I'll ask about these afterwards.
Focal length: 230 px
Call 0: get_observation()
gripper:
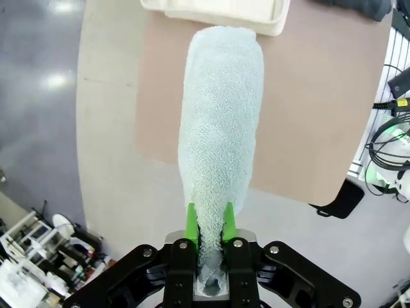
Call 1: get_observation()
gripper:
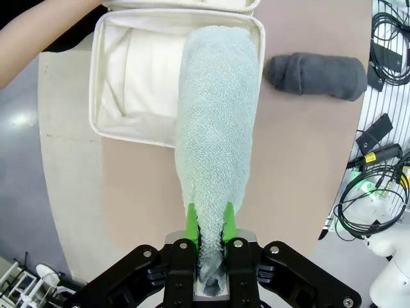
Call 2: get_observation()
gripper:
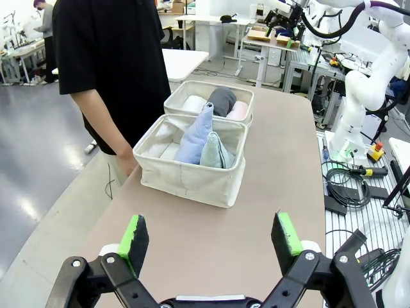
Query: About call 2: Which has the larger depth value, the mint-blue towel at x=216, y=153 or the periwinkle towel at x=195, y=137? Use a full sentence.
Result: Depth comparison of the mint-blue towel at x=216, y=153 and the periwinkle towel at x=195, y=137: the farther is the periwinkle towel.
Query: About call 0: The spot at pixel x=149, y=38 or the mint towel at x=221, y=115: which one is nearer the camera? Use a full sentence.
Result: Of the spot at pixel x=149, y=38 and the mint towel at x=221, y=115, the camera is closer to the mint towel at x=221, y=115.
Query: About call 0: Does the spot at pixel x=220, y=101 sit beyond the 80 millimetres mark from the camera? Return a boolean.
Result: True
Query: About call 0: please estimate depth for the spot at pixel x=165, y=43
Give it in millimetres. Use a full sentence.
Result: The z-distance from the camera to the spot at pixel x=165, y=43 is 518 millimetres.
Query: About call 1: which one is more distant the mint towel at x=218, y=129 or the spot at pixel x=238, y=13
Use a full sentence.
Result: Seen from the camera, of the mint towel at x=218, y=129 and the spot at pixel x=238, y=13 the further one is the spot at pixel x=238, y=13.
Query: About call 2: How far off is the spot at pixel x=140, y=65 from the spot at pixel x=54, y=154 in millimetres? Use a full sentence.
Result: The Euclidean distance from the spot at pixel x=54, y=154 to the spot at pixel x=140, y=65 measures 1944 millimetres.
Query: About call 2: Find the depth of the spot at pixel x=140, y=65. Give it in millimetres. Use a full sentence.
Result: The range from the camera to the spot at pixel x=140, y=65 is 704 millimetres.
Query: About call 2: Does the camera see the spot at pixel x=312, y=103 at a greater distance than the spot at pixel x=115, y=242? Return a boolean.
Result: True
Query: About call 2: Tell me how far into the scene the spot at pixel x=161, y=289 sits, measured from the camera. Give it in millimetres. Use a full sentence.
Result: The distance from the camera to the spot at pixel x=161, y=289 is 442 millimetres.
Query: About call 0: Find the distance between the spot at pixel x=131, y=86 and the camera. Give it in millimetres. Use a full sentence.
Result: The spot at pixel x=131, y=86 is at a depth of 1509 millimetres.
